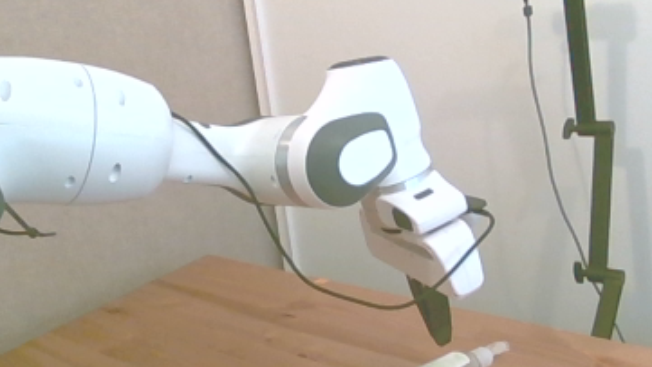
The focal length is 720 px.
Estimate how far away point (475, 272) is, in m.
0.719
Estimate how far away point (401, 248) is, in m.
0.800
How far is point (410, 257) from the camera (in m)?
0.787
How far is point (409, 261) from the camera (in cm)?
79.5
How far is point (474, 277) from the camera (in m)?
0.718
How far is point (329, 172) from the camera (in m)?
0.659
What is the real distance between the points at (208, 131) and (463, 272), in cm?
28.9
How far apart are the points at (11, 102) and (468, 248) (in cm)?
44.4
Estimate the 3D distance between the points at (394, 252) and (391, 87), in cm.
20.6
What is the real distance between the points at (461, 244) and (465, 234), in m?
0.012
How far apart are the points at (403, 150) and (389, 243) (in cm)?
14.0
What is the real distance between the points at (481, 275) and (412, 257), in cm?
8.6
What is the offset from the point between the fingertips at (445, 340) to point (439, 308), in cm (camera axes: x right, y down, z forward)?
-1.2, -4.4, -3.1
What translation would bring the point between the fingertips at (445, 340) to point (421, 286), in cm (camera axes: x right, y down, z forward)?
-3.2, -6.8, -3.1
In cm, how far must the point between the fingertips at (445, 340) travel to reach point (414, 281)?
8.4
